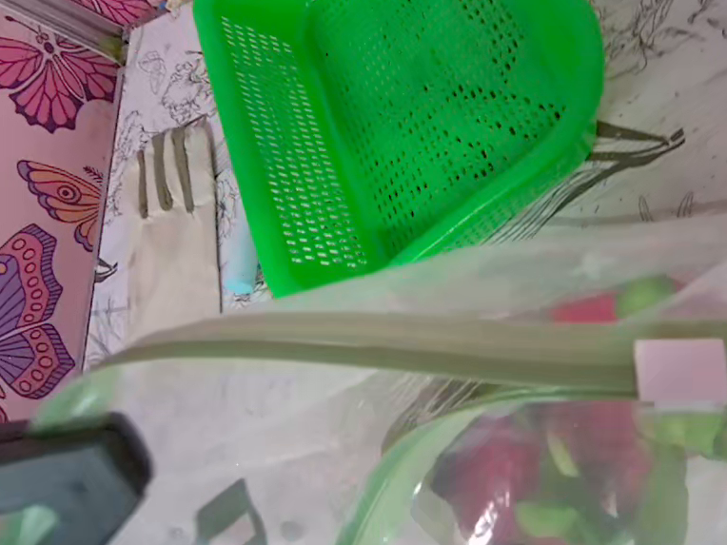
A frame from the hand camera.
In this image, the depth of the surface at (32, 138) is roughly 836 mm.
The surface at (32, 138) and the surface at (28, 355) sit about 241 mm from each other.
In the real scene, the surface at (96, 418) and the surface at (127, 438) are separated by 7 mm, point to point.
